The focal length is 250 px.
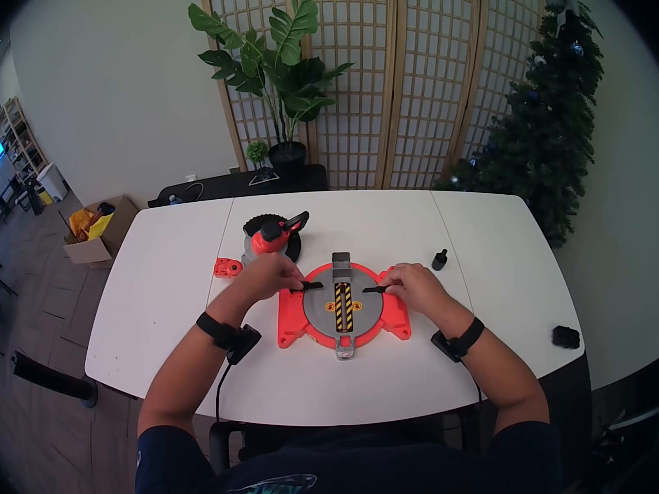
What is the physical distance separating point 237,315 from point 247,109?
107.5 cm

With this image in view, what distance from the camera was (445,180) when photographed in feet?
4.08

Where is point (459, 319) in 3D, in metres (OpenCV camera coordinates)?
(0.202, 0.111, 0.342)

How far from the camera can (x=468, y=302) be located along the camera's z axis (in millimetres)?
511

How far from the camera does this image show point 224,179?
136.4cm

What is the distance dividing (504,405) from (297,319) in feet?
1.30

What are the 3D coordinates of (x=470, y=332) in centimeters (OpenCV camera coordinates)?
(22.2, 13.2, 33.5)

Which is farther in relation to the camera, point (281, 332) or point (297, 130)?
point (297, 130)

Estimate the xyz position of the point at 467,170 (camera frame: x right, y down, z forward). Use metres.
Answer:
(0.696, -0.387, 1.096)

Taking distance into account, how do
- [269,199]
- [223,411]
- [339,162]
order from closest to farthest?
[223,411] → [269,199] → [339,162]

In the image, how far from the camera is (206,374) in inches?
11.73

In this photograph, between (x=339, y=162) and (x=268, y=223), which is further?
(x=339, y=162)

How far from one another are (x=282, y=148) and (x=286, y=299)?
86.8 centimetres

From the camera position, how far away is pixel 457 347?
343 millimetres

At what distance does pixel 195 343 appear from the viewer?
0.30 m

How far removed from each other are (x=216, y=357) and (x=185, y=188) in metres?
1.21

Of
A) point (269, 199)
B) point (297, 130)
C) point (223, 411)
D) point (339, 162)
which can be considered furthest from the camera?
point (339, 162)

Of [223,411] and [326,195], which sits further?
[326,195]

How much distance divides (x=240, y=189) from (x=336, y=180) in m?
0.55

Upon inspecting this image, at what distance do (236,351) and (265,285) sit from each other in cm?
12.2

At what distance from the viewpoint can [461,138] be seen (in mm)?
1175

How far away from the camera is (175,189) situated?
1.27 metres

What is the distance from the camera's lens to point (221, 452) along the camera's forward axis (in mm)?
355
